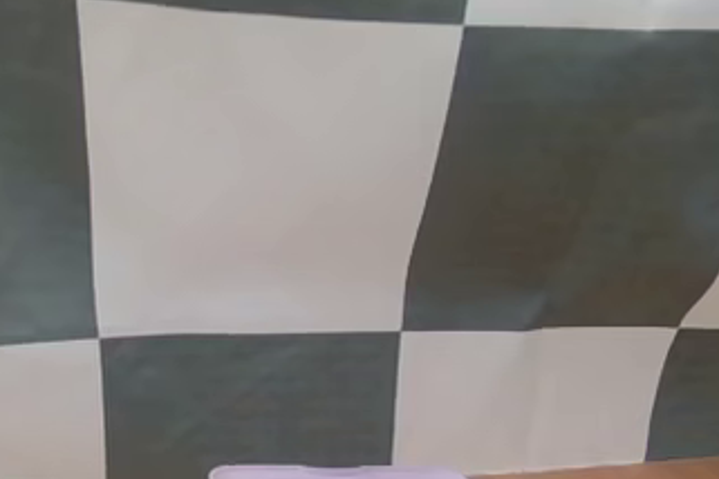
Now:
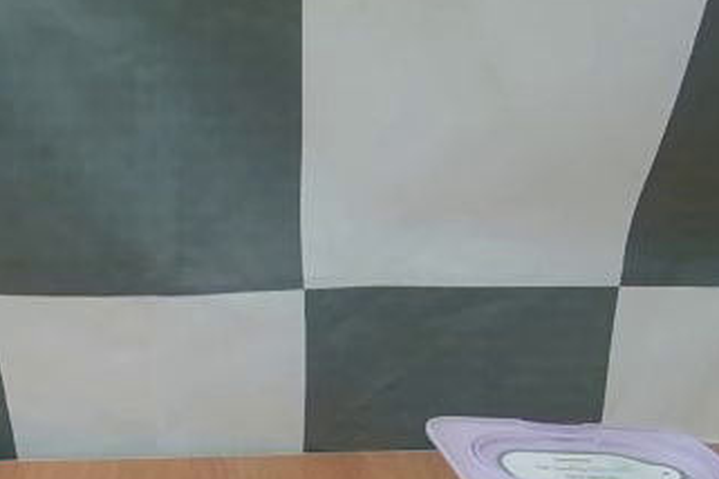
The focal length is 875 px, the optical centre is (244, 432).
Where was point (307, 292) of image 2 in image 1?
[103, 340]
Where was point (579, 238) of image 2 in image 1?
[357, 288]
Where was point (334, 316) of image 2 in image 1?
[131, 364]
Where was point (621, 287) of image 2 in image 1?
[402, 332]
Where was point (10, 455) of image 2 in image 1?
out of view
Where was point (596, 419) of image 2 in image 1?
[383, 459]
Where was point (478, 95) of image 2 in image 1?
[255, 152]
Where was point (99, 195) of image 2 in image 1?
out of view
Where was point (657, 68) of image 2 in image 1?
[416, 132]
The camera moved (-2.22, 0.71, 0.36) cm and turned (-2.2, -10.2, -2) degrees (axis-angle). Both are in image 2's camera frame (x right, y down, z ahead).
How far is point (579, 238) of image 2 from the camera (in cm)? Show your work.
Match in image 1: (357, 288)
Lens distortion: small
With the camera's turn undone = (357, 288) rotated by (2.2, 10.2, 2) degrees = (528, 254)
Shift in x = 528 - 579 = -51 px
Pixels from centre = 528 - 244 = 284 px
Depth = (focal length * move right - pixels from centre * move ahead) / shift = (875 * (-2.22) - 284 * 0.36) / (-51) = (-1942.5 - 102.24) / (-51) = -2044.74 / (-51) = 40.1 cm
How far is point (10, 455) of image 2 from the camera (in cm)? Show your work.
Match in image 1: out of view, so can't triangulate
Depth by eye: about 46.8 cm
